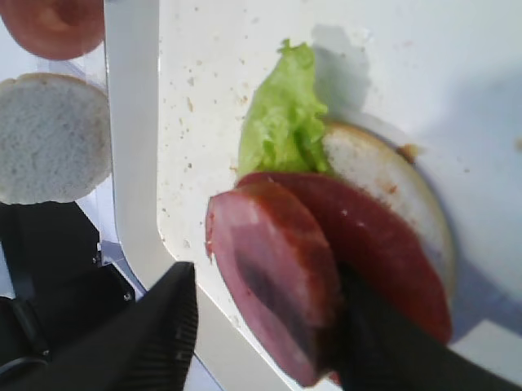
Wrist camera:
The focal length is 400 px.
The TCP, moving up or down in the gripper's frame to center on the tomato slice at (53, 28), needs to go 2.9 inches up.
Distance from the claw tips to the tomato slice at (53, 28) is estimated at 6.7 inches.
